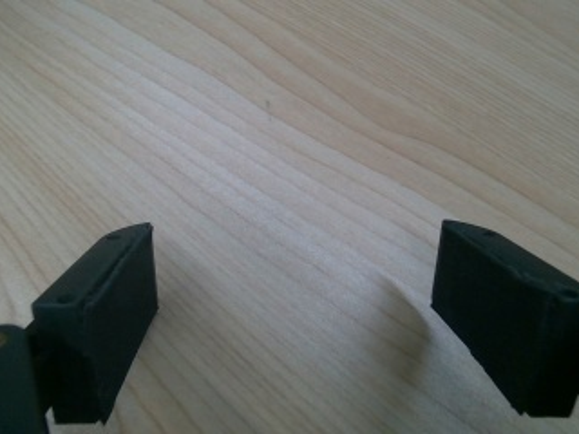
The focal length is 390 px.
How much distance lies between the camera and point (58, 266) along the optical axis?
4.07 inches

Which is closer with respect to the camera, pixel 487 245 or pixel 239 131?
pixel 487 245

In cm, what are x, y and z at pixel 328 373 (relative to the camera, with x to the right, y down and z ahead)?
(1.0, 4.1, 10.3)

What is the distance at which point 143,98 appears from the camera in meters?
0.134

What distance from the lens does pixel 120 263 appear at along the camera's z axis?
71 millimetres

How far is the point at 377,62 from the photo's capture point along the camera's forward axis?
0.524ft

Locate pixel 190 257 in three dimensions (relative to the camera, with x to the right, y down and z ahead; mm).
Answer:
(-28, 12, 110)

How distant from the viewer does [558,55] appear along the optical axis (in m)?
0.179

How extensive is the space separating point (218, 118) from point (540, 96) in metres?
0.130

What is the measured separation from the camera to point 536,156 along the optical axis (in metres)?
0.149

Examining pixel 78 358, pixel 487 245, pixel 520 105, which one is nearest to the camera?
pixel 78 358

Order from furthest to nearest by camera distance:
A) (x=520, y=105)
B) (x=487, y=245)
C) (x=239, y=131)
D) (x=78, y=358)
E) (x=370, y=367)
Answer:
(x=520, y=105) → (x=239, y=131) → (x=370, y=367) → (x=487, y=245) → (x=78, y=358)

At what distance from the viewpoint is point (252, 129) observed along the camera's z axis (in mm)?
135

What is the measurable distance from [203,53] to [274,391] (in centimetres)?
12.1

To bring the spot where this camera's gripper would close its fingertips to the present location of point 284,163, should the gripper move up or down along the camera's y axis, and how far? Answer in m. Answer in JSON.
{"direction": "up", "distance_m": 0.024}

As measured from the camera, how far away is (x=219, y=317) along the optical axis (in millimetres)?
104

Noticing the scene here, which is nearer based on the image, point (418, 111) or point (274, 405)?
point (274, 405)

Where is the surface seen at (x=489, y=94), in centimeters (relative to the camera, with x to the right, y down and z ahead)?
(7.9, -4.9, 16.1)

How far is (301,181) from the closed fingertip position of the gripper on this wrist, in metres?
0.024

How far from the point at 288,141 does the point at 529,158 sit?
0.088 metres

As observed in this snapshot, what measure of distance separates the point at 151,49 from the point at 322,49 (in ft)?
0.220

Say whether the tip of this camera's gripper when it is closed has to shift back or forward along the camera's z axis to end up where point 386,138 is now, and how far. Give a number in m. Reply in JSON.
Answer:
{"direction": "forward", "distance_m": 0.029}

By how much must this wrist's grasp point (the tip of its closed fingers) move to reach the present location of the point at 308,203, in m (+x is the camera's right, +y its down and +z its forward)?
(0.004, -0.011, 0.012)

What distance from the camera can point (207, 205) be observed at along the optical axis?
0.119 metres

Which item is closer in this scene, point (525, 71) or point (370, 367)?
point (370, 367)

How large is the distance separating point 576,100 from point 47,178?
0.657ft

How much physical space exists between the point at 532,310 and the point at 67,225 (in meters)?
0.113
